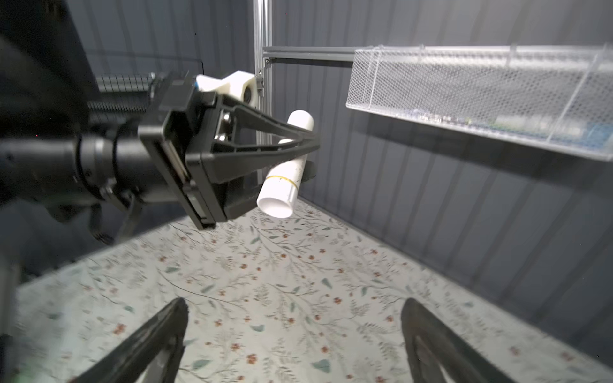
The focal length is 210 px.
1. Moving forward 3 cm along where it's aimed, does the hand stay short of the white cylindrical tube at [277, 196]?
Yep
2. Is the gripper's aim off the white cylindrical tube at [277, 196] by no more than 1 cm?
Nope
